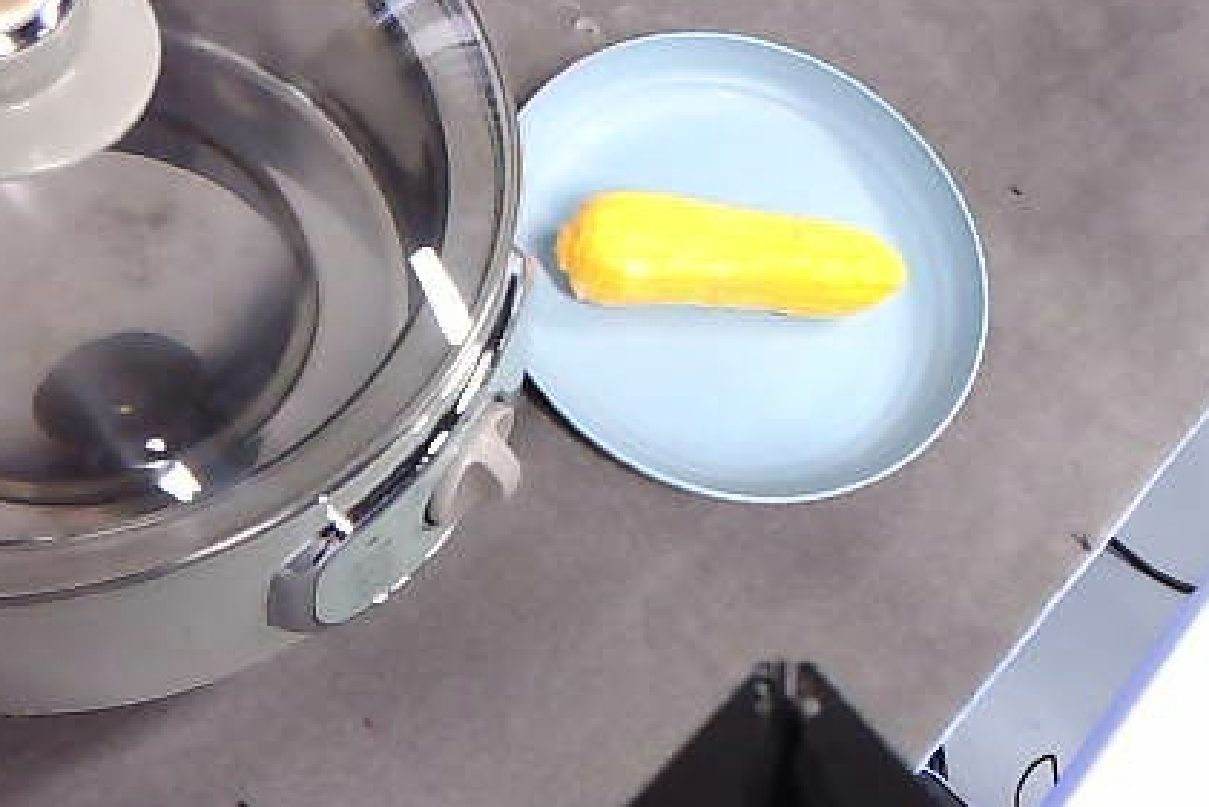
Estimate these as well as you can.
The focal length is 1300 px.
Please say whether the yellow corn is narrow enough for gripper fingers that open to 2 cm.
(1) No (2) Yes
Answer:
1
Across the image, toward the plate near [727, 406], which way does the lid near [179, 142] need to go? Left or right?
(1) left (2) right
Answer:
2
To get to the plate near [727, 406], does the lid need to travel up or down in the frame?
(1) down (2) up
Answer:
1
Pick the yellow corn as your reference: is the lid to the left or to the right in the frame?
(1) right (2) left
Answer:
2
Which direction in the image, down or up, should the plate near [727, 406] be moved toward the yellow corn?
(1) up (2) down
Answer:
1
